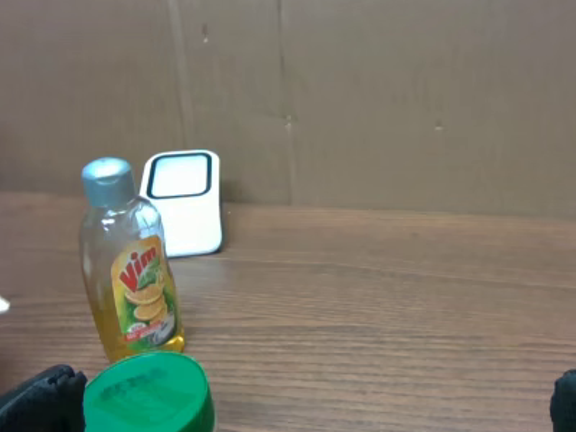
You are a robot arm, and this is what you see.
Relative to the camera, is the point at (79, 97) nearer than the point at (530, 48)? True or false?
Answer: false
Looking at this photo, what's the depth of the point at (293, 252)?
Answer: 21.1 inches
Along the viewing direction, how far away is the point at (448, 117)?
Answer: 21.9 inches
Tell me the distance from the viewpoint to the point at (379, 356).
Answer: 14.5 inches
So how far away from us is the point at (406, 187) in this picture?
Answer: 24.0 inches
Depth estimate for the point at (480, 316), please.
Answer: 15.9 inches
